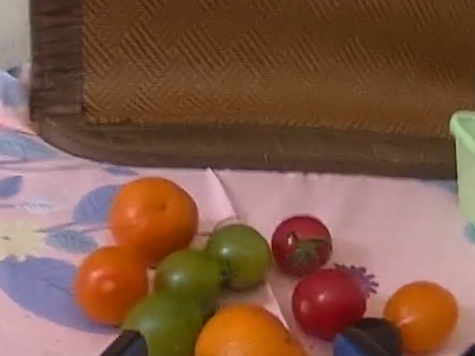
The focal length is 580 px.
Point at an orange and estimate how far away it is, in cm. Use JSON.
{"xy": [155, 216], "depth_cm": 24.2}
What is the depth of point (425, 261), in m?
0.300
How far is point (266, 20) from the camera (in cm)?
40.1
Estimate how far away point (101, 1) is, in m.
0.375
